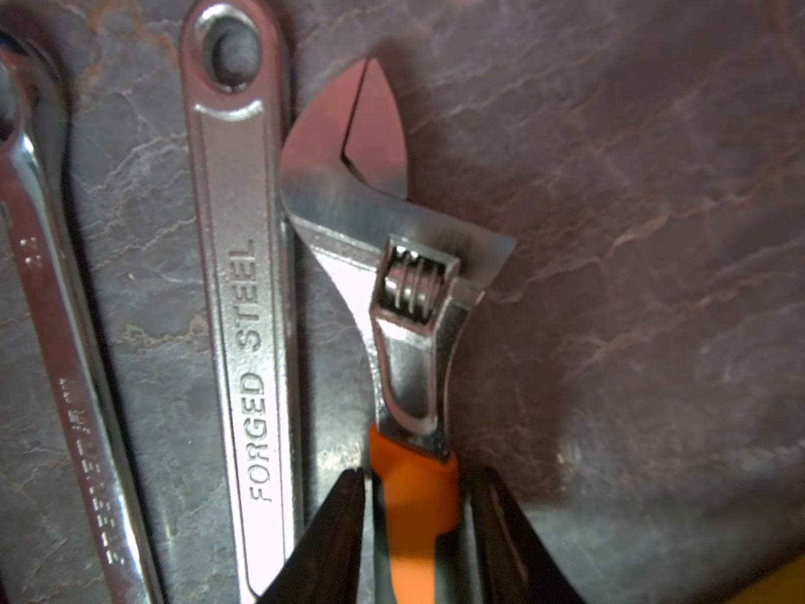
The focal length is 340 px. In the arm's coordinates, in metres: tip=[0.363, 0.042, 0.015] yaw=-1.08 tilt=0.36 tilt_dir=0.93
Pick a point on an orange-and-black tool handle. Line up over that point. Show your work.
Orange-and-black tool handle: pixel (414, 481)
Where the gripper would land: (415, 489)
Gap right in the picture ≈ 0.001 m
Gap up in the picture ≈ 0.008 m
Picture right, in the arm's axes = (cos(yaw), sin(yaw)) = (cos(-1.08), sin(-1.08)) = (0.471, -0.882)
Picture up, in the arm's axes = (-sin(yaw), cos(yaw)) = (0.882, 0.471)
Move = gap right × picture right + gap up × picture up = 0.001 × (0.471, -0.882) + 0.008 × (0.882, 0.471) = (0.008, 0.003) m
New position = tip + move = (0.363, 0.042) + (0.008, 0.003) = (0.371, 0.045) m
Distance to move = √(0.008² + 0.003²) = 0.009 m
Lined up before the move (within 0.02 m)? 0.009 < 0.02, so yes
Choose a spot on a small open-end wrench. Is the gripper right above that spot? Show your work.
Small open-end wrench: pixel (233, 66)
Where the gripper would land: (415, 489)
Gap right in the picture ≈ -0.049 m
Gap up in the picture ≈ 0.106 m
Picture right, in the arm's axes = (cos(yaw), sin(yaw)) = (cos(-1.08), sin(-1.08)) = (0.471, -0.882)
Picture up, in the arm's axes = (-sin(yaw), cos(yaw)) = (0.882, 0.471)
Move = gap right × picture right + gap up × picture up = -0.049 × (0.471, -0.882) + 0.106 × (0.882, 0.471) = (0.070, 0.093) m
New position = tip + move = (0.363, 0.042) + (0.070, 0.093) = (0.433, 0.135) m
Distance to move = √(0.070² + 0.093²) = 0.116 m
Lined up (within 0.02 m)? 0.116 ≥ 0.02, so no
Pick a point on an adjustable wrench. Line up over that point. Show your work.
Adjustable wrench: pixel (411, 265)
Where the gripper would land: (415, 489)
Gap right in the picture ≈ 0.000 m
Gap up in the picture ≈ 0.059 m
Picture right, in the arm's axes = (cos(yaw), sin(yaw)) = (cos(-1.08), sin(-1.08)) = (0.471, -0.882)
Picture up, in the arm's axes = (-sin(yaw), cos(yaw)) = (0.882, 0.471)
Move = gap right × picture right + gap up × picture up = 0.000 × (0.471, -0.882) + 0.059 × (0.882, 0.471) = (0.052, 0.028) m
New position = tip + move = (0.363, 0.042) + (0.052, 0.028) = (0.415, 0.070) m
Distance to move = √(0.052² + 0.028²) = 0.059 m
Lined up before the move (within 0.02 m)? 0.059 ≥ 0.02, so no
